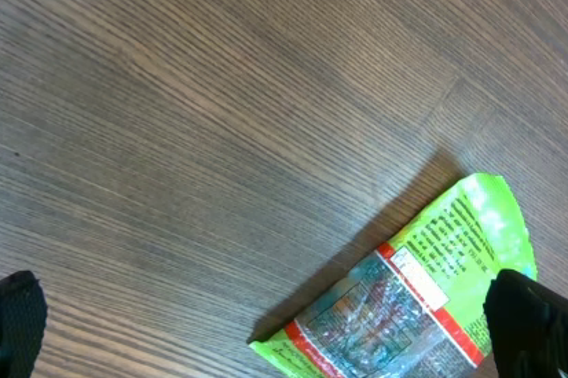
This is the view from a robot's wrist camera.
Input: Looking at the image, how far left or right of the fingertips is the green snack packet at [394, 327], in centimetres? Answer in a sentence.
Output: The left-right offset of the green snack packet at [394, 327] with respect to the end effector is 7.7 centimetres right.
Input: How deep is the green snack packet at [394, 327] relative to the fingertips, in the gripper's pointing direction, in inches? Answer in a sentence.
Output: Looking down the gripper's axis, the fingertips are behind the green snack packet at [394, 327] by 4.9 inches.
